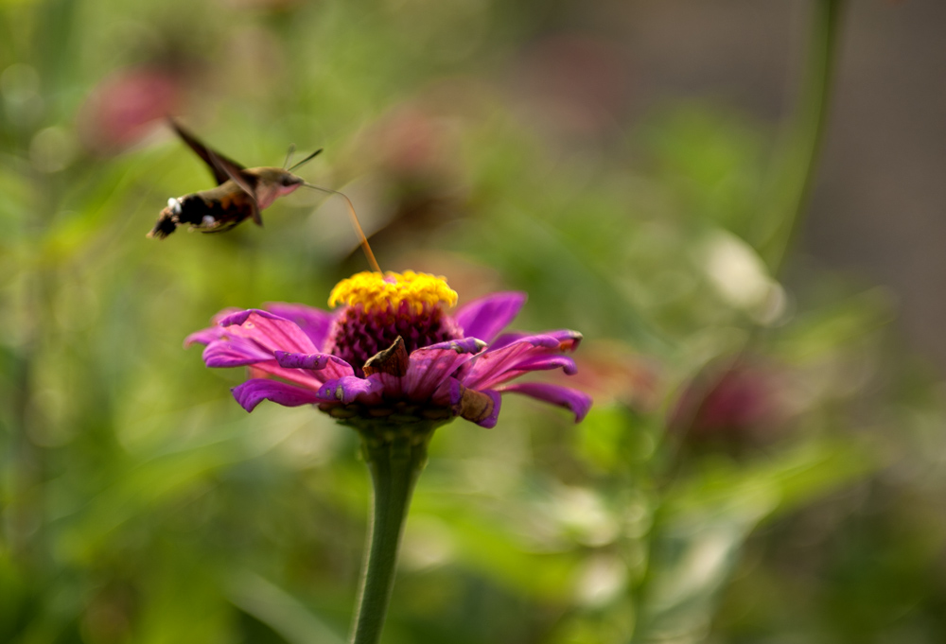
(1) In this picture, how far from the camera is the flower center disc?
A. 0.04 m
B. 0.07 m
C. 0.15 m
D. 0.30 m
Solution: D
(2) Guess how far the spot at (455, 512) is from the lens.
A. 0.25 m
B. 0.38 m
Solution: B
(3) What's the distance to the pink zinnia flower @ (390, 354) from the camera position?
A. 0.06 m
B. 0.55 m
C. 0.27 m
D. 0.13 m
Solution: C
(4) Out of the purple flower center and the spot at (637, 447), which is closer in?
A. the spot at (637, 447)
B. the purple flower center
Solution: B
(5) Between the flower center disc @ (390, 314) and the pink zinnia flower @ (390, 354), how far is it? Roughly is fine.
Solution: 0.03 m
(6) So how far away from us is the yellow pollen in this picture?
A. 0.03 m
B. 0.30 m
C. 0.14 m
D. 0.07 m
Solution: B
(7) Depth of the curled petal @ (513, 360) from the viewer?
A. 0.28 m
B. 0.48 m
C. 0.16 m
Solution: A
